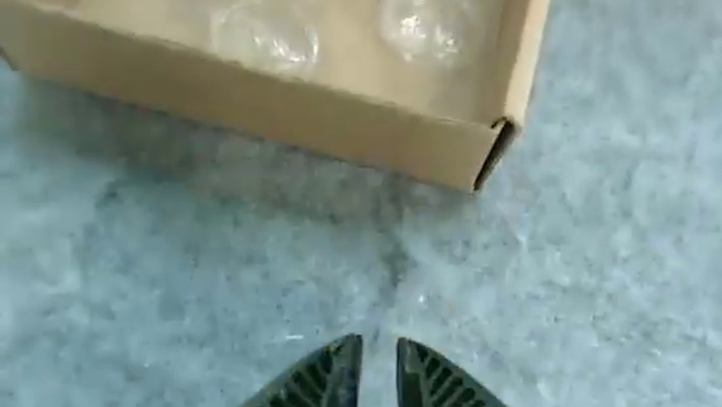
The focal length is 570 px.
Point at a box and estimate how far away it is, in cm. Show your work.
Pixel: (317, 119)
Endpoints: (13, 66), (536, 66)
Size in pixels = 536 - 13 = 523 px
Actual size ≈ 15.9 cm
Depth = focal length × actual size / size in pixels = 570 × 15.9 / 523 = 17.3 cm
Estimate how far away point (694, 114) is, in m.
0.209
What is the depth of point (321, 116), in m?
0.161
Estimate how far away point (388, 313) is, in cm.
16.7
